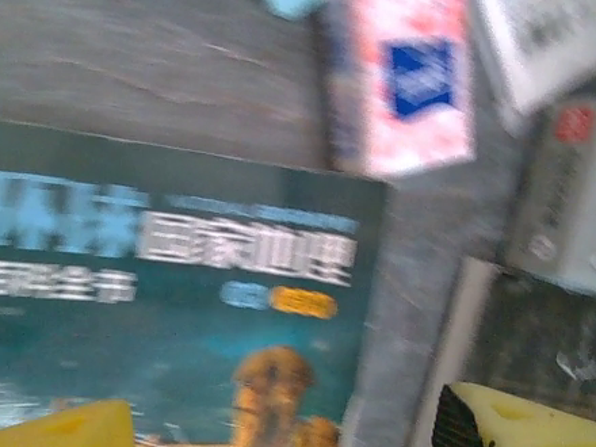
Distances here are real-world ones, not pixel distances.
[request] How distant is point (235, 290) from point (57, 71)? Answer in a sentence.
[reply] The Euclidean distance from point (57, 71) to point (235, 290) measures 10.2 cm.
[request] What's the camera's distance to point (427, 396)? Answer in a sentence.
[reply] Looking through the camera, point (427, 396) is about 25.7 cm away.
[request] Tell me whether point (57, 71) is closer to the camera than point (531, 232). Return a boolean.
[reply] True
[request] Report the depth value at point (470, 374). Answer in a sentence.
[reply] By my estimate, point (470, 374) is 25.0 cm from the camera.
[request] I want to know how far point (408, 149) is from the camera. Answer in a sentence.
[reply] The camera sees point (408, 149) at a depth of 21.0 cm.
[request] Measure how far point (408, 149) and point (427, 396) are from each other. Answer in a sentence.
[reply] In the real scene, point (408, 149) and point (427, 396) are separated by 12.3 cm, point to point.
